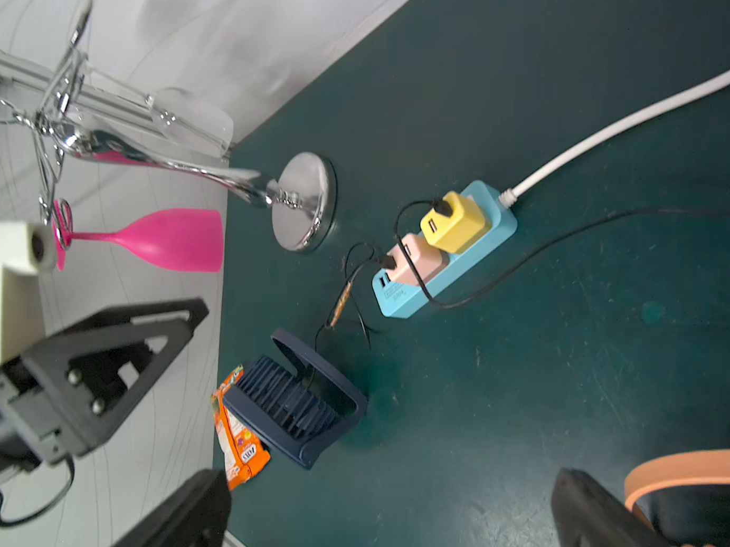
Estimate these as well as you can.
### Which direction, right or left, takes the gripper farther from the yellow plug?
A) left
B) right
A

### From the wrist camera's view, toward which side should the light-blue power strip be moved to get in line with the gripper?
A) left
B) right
A

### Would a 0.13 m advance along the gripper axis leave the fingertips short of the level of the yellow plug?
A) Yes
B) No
A

